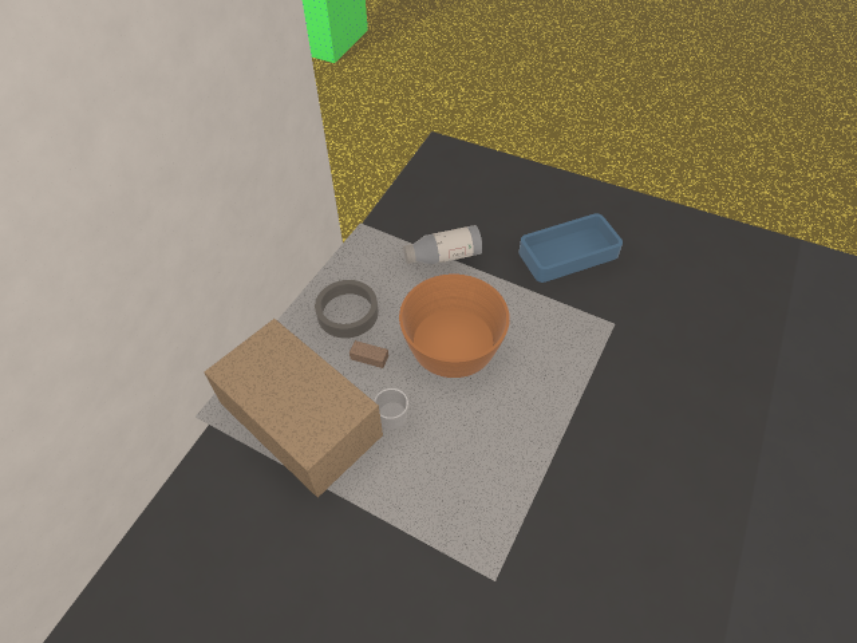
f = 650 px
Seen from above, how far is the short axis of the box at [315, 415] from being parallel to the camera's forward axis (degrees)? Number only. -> 42
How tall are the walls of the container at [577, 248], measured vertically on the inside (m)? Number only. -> 0.025
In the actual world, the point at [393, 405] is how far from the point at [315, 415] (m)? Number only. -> 0.131
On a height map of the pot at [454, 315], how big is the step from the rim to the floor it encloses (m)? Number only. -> 0.061
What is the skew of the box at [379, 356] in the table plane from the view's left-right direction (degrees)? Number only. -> 18
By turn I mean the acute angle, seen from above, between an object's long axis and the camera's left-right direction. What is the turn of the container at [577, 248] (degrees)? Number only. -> 22
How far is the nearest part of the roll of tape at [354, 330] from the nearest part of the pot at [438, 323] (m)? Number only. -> 0.052
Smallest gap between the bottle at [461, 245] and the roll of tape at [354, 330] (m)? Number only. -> 0.077
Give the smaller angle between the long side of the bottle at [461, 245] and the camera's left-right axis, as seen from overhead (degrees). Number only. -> 15
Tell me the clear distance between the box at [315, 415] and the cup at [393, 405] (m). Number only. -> 0.007
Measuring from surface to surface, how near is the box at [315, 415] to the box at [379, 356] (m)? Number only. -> 0.054
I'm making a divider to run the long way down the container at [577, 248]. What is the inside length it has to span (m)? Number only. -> 0.138
